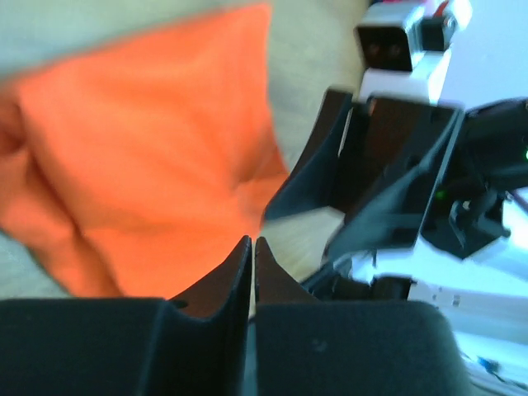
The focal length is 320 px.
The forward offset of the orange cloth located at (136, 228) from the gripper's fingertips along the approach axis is 5.1 centimeters.
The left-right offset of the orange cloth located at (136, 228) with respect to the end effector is 8.6 centimeters to the left.
